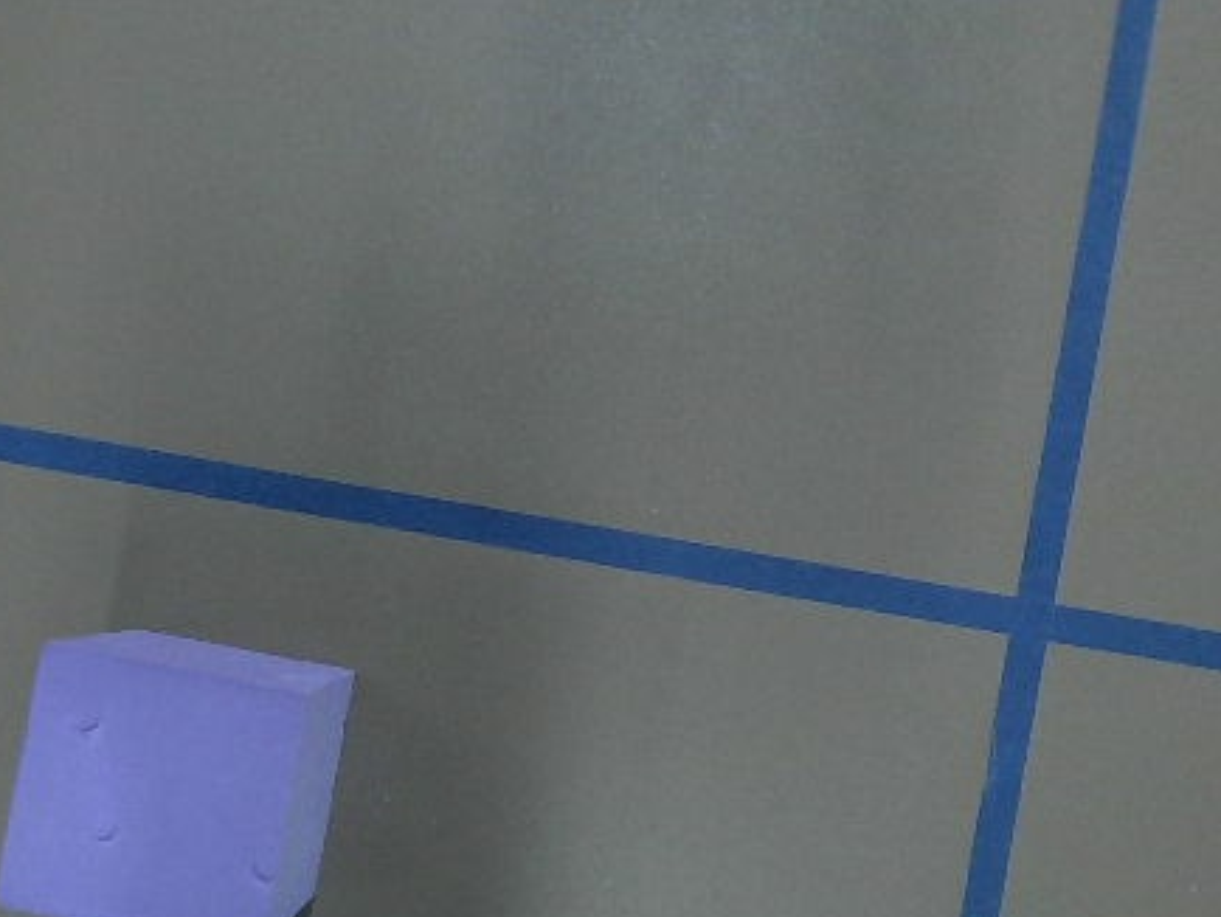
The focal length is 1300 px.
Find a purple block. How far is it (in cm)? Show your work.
Position in the image: (175, 777)
Endpoints: (23, 761), (327, 818)
Apparent span = sqrt((327 - 23)**2 + (818 - 761)**2) = 309 px
True span ~ 7.5 cm
Depth = focal length * true span / apparent span = 1300 * 7.5 / 309 = 31.6 cm
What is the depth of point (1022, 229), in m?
0.347
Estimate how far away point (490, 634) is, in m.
0.350
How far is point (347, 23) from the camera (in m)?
0.351
